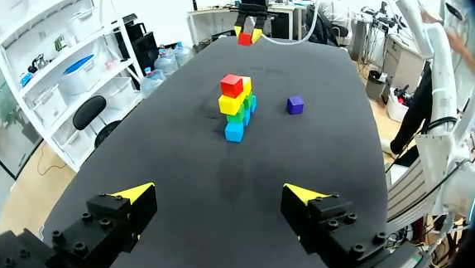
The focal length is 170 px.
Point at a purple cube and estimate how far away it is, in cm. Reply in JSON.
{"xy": [295, 102], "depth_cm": 37.2}
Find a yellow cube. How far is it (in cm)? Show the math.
Position in the image: (229, 105)
Edges: (219, 105), (241, 105)
Span in the image = 241 - 219 = 22 px
Physical span ≈ 4.1 cm
Distance from the camera = focal length * physical span / span in the image = 170 * 4.1 / 22 = 31.7 cm
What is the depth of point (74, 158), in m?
1.147
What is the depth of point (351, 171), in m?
0.251
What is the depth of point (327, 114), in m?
0.369
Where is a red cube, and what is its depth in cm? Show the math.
Position in the image: (231, 83)
Edges: (221, 85), (242, 85)
Span in the image = 242 - 221 = 21 px
Physical span ≈ 3.9 cm
Distance from the camera = focal length * physical span / span in the image = 170 * 3.9 / 21 = 31.6 cm
